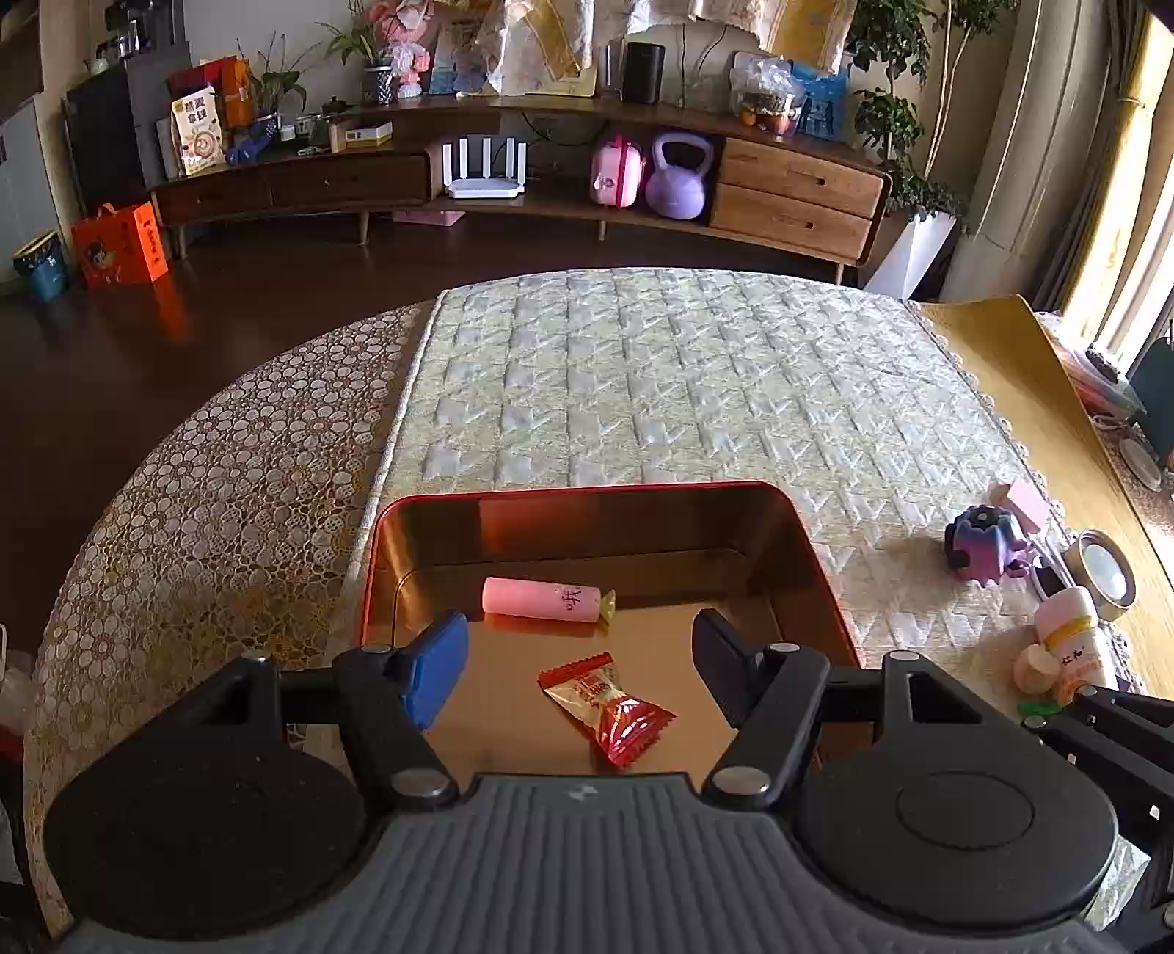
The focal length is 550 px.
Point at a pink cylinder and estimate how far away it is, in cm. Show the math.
Pixel: (511, 597)
Opposite edges: (482, 594), (599, 605)
Size in the image = √((599 - 482)² + (605 - 594)²) = 118 px
Real size ≈ 5.3 cm
Distance = focal length × real size / size in the image = 550 × 5.3 / 118 = 24.7 cm
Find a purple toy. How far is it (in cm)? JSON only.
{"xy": [984, 538], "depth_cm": 26.2}
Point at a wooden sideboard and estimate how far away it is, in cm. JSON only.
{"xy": [800, 194], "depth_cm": 133.5}
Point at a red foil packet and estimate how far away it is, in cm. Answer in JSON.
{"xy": [621, 723], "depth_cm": 19.6}
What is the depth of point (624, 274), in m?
0.49
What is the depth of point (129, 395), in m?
1.08
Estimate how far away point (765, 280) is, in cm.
53.1
